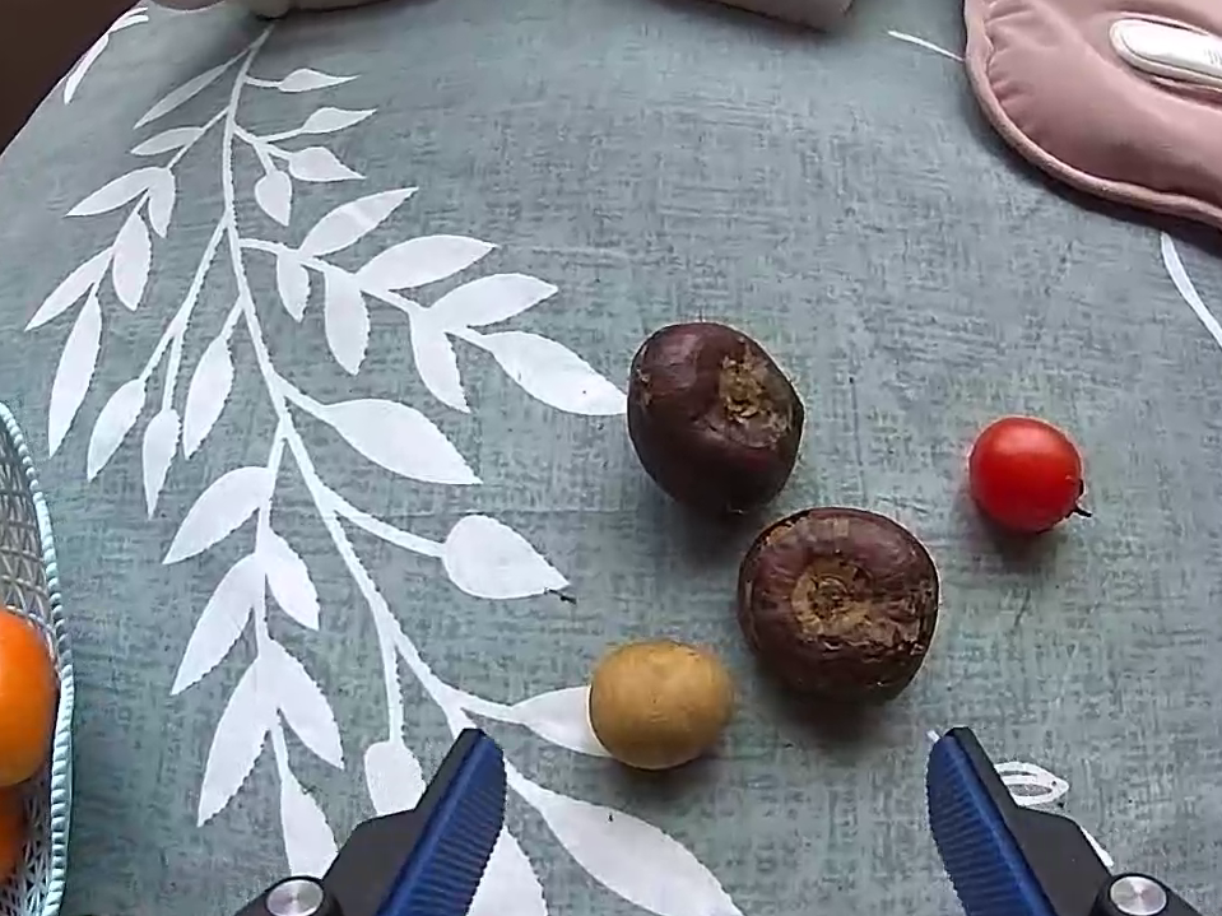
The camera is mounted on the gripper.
Query: Sorting the red cherry tomato @ (1026,472) and the small tan-green fruit @ (659,705) by pixel row counted from the top, largest first, which ends up first in the list: the red cherry tomato @ (1026,472) or the small tan-green fruit @ (659,705)?
Result: The small tan-green fruit
Query: Once the picture is rotated 180 degrees, which would have the smaller top-origin y pixel value, the small tan-green fruit @ (659,705) or the red cherry tomato @ (1026,472)?
Result: The small tan-green fruit
Query: Which way, right or left, should the view swing so the shot moves off the dark wrinkled fruit @ (837,599) and onto the red cherry tomato @ (1026,472)?
Result: Right
